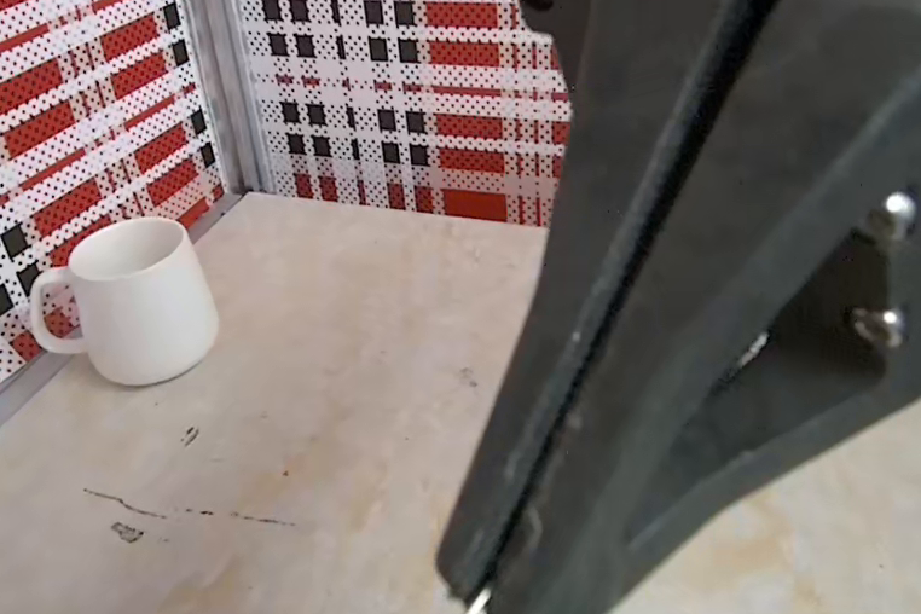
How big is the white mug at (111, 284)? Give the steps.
Physical span ~ 11.2 cm
Edges: (94, 231), (145, 384)
Span in the image = sqrt((145 - 94)**2 + (384 - 231)**2) = 161 px
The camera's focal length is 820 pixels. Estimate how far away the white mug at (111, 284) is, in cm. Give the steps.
Depth = focal length * physical span / span in the image = 820 * 11.2 / 161 = 57.0 cm
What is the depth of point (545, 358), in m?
0.097
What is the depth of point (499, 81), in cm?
75.8
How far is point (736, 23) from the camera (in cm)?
10.3
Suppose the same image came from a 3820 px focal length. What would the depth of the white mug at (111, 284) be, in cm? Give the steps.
Depth = focal length * physical span / span in the image = 3820 * 11.2 / 161 = 265.7 cm
